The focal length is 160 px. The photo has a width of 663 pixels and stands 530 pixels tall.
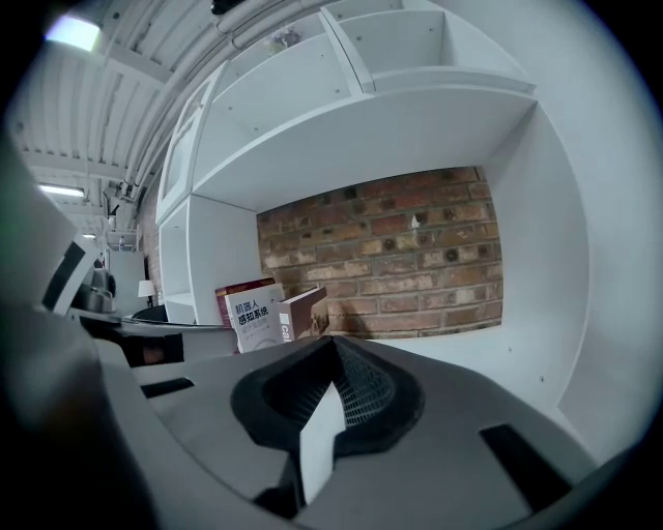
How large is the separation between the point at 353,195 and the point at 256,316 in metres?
0.445

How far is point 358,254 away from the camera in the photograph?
472 millimetres

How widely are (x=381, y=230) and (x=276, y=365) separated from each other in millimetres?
442

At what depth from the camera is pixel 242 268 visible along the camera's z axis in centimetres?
42.7

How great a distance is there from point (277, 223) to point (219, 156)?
35.1 centimetres

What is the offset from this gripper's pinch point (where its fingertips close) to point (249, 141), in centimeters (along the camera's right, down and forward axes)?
(-13.3, -25.4, 9.9)

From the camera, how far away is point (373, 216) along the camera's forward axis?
45.3 centimetres

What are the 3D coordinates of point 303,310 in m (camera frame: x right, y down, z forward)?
(-0.060, 0.098, 0.305)

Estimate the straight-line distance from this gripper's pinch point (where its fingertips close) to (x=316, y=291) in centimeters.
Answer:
25.9

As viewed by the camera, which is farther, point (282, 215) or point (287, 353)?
point (282, 215)

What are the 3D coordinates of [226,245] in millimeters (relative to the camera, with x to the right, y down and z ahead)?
(-291, -42, 379)

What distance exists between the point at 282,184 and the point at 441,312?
55.8cm

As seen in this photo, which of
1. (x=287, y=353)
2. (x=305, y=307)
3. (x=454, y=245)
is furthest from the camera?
(x=454, y=245)

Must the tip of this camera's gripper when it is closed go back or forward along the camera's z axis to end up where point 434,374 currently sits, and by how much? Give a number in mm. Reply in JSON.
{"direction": "back", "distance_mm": 53}

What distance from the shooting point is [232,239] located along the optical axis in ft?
1.317

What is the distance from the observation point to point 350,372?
83mm

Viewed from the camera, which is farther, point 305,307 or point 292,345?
point 305,307

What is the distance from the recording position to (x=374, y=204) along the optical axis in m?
0.449

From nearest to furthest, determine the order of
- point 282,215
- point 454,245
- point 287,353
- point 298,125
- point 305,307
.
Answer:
1. point 287,353
2. point 298,125
3. point 305,307
4. point 454,245
5. point 282,215

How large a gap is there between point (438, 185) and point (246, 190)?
0.531m

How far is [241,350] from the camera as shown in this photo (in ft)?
0.946

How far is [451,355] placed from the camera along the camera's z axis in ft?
1.000

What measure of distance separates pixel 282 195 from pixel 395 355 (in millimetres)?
447

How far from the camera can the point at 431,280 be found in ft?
1.324

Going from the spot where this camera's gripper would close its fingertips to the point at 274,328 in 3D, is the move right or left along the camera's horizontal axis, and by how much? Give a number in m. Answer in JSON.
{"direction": "left", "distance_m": 0.154}

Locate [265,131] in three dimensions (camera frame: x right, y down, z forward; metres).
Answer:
(-0.106, -0.204, 0.194)
